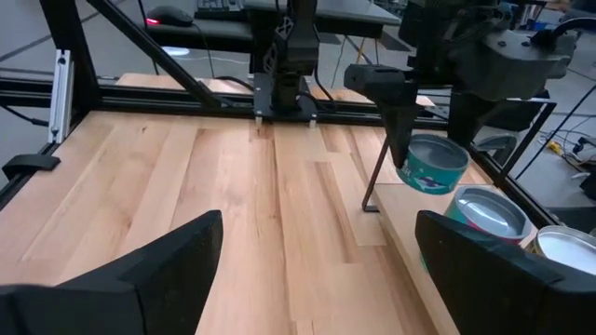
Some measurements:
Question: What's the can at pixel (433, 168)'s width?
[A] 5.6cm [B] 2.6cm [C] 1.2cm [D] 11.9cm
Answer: [A]

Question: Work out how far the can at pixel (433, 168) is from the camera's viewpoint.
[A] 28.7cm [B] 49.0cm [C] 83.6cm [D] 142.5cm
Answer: [A]

